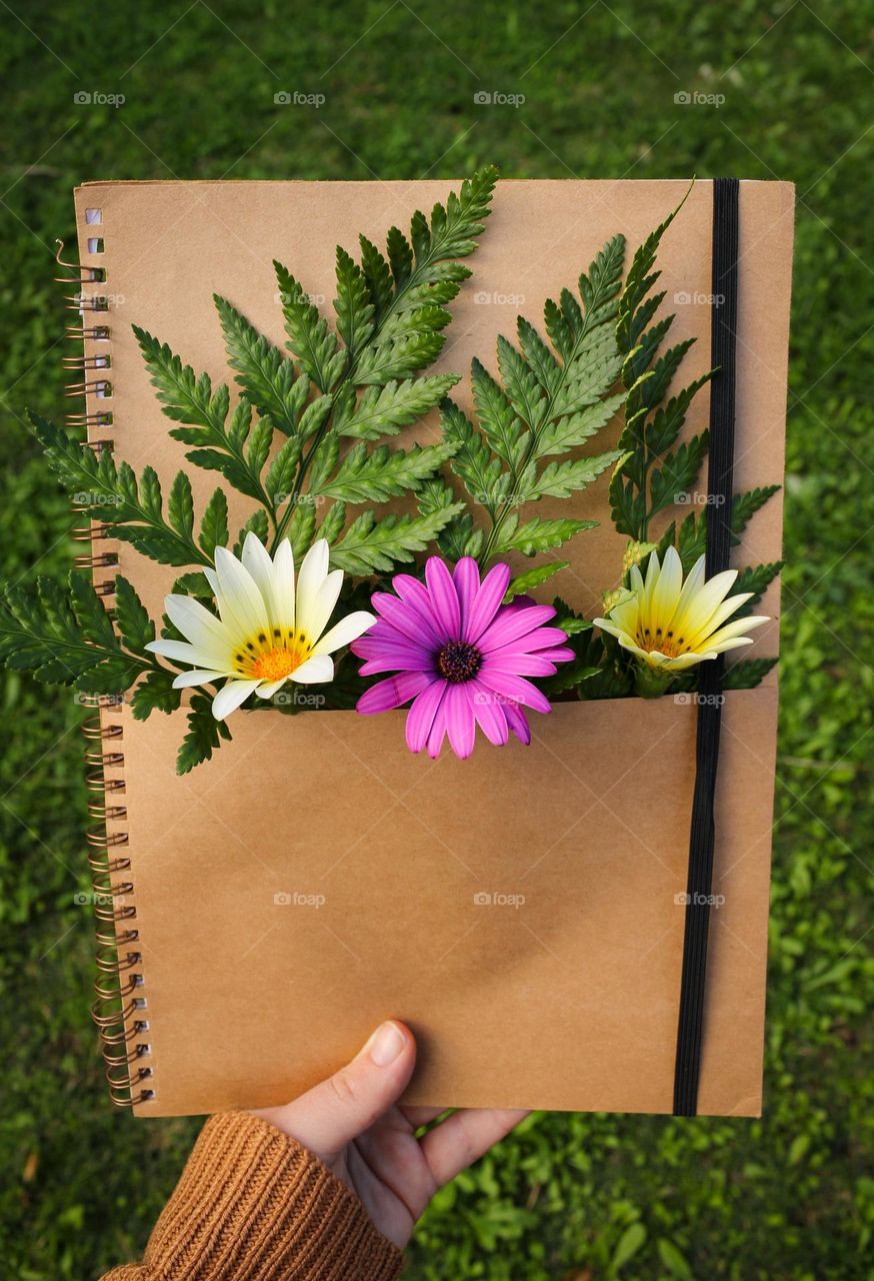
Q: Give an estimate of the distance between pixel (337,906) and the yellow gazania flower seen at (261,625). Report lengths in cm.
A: Approx. 10.2 centimetres.
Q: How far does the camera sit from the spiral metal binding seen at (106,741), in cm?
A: Approx. 40.0 centimetres.
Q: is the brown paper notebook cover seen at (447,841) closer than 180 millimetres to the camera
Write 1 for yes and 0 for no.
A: 0
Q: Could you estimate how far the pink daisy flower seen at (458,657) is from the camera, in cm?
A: Approx. 35.0 centimetres.
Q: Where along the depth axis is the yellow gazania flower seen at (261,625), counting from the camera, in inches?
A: Approx. 13.8 inches.
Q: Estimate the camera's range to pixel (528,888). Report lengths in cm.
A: Approx. 39.5 centimetres.
